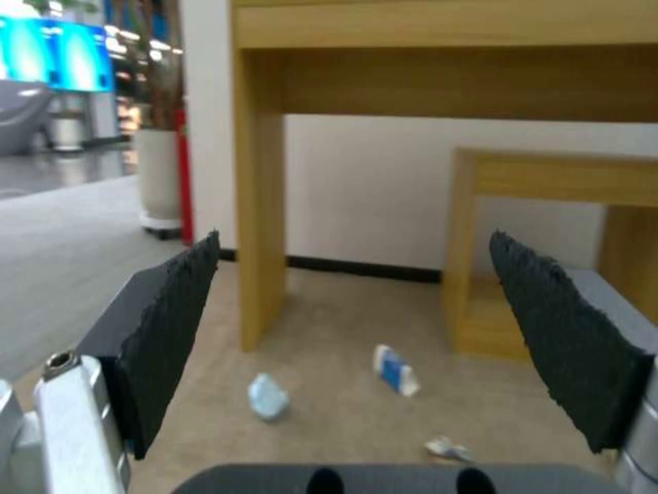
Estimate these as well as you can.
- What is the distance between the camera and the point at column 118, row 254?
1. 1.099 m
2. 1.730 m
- 2.
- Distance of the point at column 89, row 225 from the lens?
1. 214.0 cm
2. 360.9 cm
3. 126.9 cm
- 1.
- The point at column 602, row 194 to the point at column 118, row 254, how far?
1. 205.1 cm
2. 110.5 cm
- 1.
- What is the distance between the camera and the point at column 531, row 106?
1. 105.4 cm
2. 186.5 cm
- 1.
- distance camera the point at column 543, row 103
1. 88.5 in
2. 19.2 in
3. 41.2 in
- 3.
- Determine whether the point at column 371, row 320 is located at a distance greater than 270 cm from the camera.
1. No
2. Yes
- 1.
